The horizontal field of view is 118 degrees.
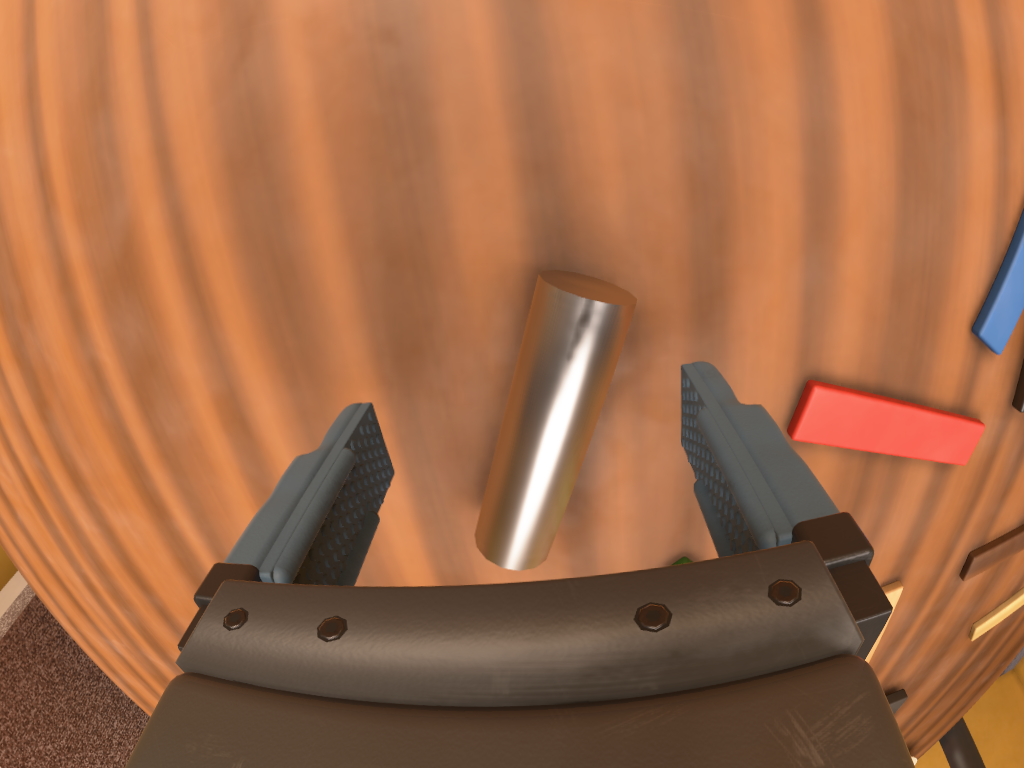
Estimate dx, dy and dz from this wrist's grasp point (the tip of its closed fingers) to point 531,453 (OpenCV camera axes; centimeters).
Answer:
(0.1, 1.1, 0.8)

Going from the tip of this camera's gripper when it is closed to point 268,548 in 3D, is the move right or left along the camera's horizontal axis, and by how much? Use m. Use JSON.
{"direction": "left", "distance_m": 0.056}

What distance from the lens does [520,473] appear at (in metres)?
0.17

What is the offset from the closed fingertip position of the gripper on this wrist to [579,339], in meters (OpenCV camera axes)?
(0.014, -0.025, -0.011)

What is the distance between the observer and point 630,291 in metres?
0.17

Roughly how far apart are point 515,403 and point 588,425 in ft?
0.08

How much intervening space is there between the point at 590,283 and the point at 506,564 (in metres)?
0.11

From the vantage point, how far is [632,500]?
0.678ft

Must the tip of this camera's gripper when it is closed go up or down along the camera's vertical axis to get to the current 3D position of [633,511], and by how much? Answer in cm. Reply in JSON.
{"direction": "down", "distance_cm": 4.4}

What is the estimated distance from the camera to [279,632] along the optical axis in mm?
60

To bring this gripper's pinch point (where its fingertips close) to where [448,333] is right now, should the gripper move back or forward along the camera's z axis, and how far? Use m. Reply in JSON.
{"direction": "forward", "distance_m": 0.024}

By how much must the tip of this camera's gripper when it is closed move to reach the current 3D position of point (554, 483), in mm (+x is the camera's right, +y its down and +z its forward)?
(9, 22, 13)

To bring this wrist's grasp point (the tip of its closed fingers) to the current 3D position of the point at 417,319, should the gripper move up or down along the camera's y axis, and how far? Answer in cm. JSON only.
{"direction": "up", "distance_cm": 3.5}

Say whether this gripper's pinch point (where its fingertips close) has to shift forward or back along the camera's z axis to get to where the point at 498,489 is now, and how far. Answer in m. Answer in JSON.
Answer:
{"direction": "forward", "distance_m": 0.022}

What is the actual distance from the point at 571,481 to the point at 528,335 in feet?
0.18

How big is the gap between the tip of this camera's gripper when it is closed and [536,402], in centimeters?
0.7

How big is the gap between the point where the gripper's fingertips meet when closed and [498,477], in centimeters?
3.1

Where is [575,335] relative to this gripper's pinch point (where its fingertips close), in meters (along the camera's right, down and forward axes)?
(0.013, -0.026, -0.011)

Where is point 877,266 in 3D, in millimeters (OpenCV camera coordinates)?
(144, -46, 155)

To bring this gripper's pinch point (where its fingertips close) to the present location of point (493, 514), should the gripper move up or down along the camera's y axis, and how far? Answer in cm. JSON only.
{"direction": "down", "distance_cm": 3.6}
